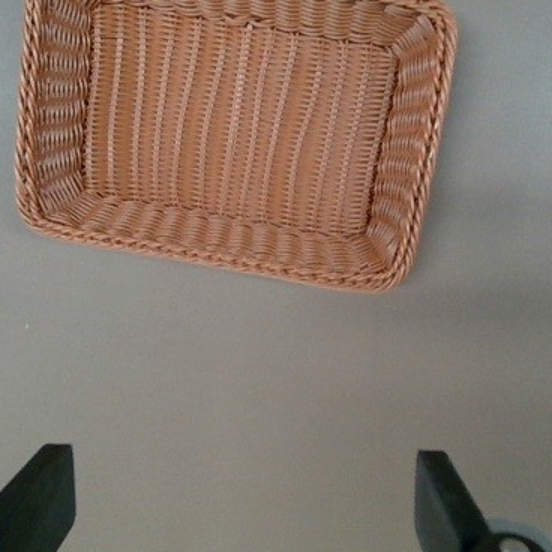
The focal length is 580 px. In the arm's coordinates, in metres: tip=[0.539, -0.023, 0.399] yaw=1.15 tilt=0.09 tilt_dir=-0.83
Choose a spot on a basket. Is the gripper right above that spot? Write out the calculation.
Basket: at (233, 113)
Going straight down, the gripper lands at: (285, 265)
Offset right in the image ~ -0.047 m
Offset up in the image ~ 0.131 m
Image right, in the arm's axes = (cos(yaw), sin(yaw)) = (cos(1.15), sin(1.15)) = (0.408, 0.913)
Image up, in the arm's axes = (-sin(yaw), cos(yaw)) = (-0.913, 0.408)
Move = offset right * image right + offset up * image up = -0.047 * (0.408, 0.913) + 0.131 * (-0.913, 0.408) = (-0.139, 0.011) m
New position = tip + move = (0.539, -0.023) + (-0.139, 0.011) = (0.400, -0.012) m
Length of the move = sqrt((-0.139)**2 + 0.011**2) = 0.139 m
Lined up (within 0.02 m)? 0.139 >= 0.02, so no
